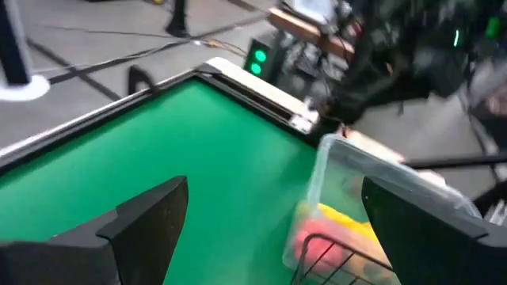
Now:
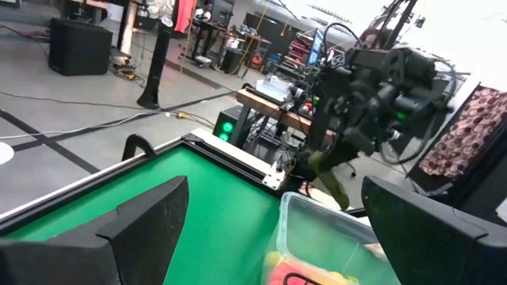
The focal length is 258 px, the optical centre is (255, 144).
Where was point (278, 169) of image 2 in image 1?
[311, 108]
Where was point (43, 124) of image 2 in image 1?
[75, 56]
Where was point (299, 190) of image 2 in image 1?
[335, 133]
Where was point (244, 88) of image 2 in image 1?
[279, 7]
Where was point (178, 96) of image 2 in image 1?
[209, 22]
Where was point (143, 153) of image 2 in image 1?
[147, 88]
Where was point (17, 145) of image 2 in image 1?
[52, 78]
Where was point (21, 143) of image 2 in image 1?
[56, 76]
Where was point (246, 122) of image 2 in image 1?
[281, 49]
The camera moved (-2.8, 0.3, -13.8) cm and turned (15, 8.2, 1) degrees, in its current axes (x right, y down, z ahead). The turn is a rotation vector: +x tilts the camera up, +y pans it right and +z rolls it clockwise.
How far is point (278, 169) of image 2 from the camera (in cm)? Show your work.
Match in image 1: (311, 108)
Lens distortion: small
With the camera's turn undone = (311, 108) rotated by (-15, -8.2, -1) degrees = (273, 175)
Disparity in y = 175 - 169 = 6 px, too small to triangulate
Depth: about 89.0 cm
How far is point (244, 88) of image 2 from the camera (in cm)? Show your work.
Match in image 1: (279, 7)
Lens distortion: small
With the camera's turn undone = (279, 7) rotated by (-15, -8.2, -1) degrees = (240, 85)
Disparity in x = 240 - 244 = -4 px, too small to triangulate
Depth: about 205.4 cm
